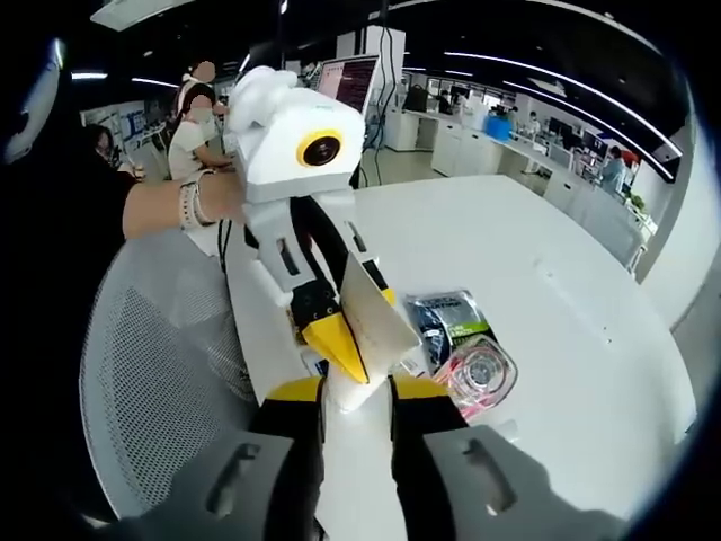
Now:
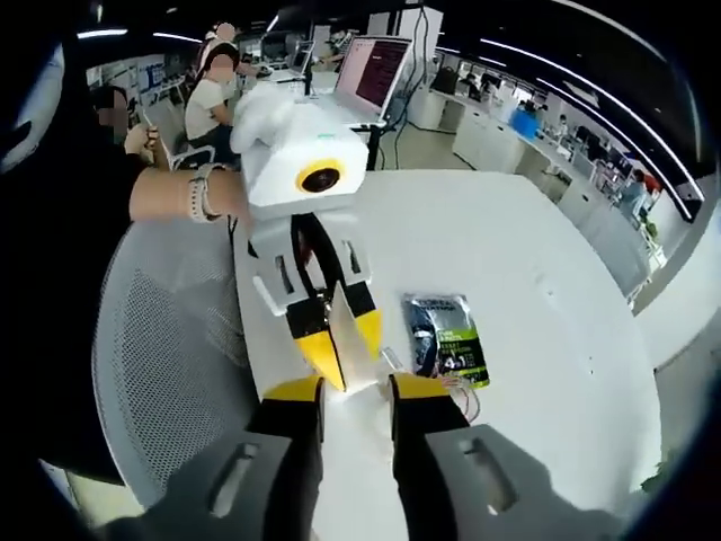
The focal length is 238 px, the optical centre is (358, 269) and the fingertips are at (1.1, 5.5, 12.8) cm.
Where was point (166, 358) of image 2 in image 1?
[163, 385]
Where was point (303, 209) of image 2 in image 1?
[301, 190]
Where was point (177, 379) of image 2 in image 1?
[174, 407]
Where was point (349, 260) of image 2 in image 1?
[353, 241]
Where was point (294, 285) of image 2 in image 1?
[299, 266]
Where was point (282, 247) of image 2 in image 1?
[282, 229]
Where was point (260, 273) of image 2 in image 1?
[261, 257]
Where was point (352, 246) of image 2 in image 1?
[354, 227]
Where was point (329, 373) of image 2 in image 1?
[344, 359]
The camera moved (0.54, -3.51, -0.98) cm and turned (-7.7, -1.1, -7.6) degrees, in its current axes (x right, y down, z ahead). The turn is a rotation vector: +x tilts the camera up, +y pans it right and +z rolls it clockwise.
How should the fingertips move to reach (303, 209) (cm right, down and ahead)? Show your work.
Match in image 1: (301, 190)
Lens distortion: small
With the camera's turn undone = (301, 190) rotated by (7.7, 1.1, 7.6) degrees = (316, 146)
Parallax in y = 146 − 209 = -63 px
Pixels from centre = 146 − 269 = -123 px
Depth = (focal length × move down − pixels from centre × move ahead) ÷ parallax = (238 × (-3.51) − (-123) × (-0.98)) ÷ (-63) = (-835.38 − 120.54) ÷ (-63) = -955.92 ÷ (-63) = 15.2 cm
Right of the camera ≈ -3.7 cm
Down from the camera ≈ -4.0 cm
Offset = (right, down, depth) − fingertips = (-3.7, -4.0, 15.2) − (1.1, 5.5, 12.8) = (-4.8, -9.5, 2.4) cm
If I closed now, would that point be between the fingertips? no
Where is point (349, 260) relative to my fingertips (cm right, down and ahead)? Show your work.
Match in image 1: (353, 241)
Lens distortion: small
With the camera's turn undone = (353, 241) rotated by (7.7, 1.1, 7.6) degrees = (363, 208)
Parallax in y = 208 − 260 = -52 px
Pixels from centre = 208 − 269 = -61 px
Depth = (focal length × move down − pixels from centre × move ahead) ÷ parallax = (238 × (-3.51) − (-61) × (-0.98)) ÷ (-52) = (-835.38 − 59.78) ÷ (-52) = -895.16 ÷ (-52) = 17.2 cm
Right of the camera = (x − centre x) × depth ÷ focal length = (349 − 358) × 17.2 ÷ 238 = -0.7 cm
Down from the camera = (y − centre y) × depth ÷ focal length = (260 − 269) × 17.2 ÷ 238 = -0.7 cm
Offset = (right, down, depth) − fingertips = (-0.7, -0.7, 17.2) − (1.1, 5.5, 12.8) = (-1.8, -6.2, 4.4) cm
If I closed now, would that point be between the fingertips? no
